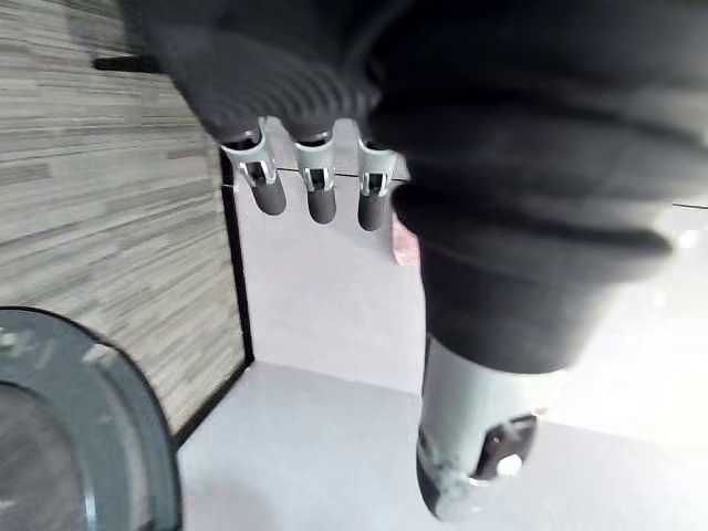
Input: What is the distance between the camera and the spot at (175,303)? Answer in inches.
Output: Approximately 37.8 in.
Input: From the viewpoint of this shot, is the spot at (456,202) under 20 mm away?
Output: no
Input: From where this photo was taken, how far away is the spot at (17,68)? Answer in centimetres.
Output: Roughly 55.2 cm.
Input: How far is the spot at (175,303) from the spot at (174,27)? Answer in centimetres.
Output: I'd say 104.0 cm.
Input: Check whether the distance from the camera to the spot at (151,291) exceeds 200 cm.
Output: no
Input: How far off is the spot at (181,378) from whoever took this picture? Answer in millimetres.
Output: It's about 1021 mm away.
